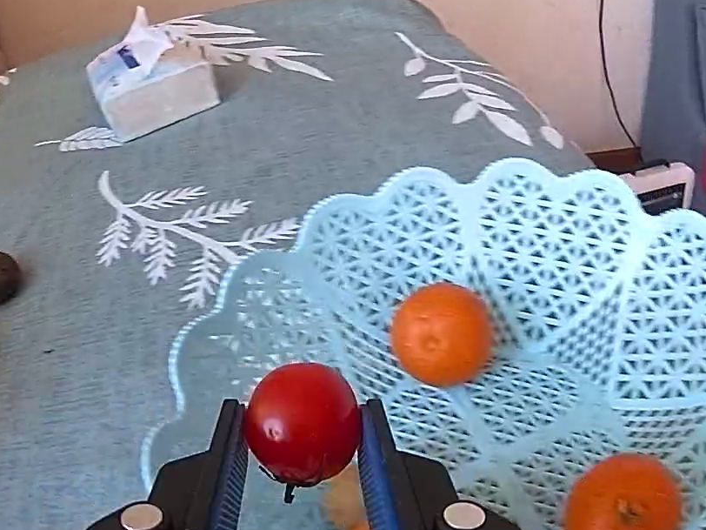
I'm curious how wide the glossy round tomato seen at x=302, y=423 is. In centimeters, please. about 2.5 cm
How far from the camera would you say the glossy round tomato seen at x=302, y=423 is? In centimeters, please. about 10.9 cm
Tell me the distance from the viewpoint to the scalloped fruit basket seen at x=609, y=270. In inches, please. about 7.5 in
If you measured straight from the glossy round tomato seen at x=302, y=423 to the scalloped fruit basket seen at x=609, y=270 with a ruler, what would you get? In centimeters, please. about 15.3 cm
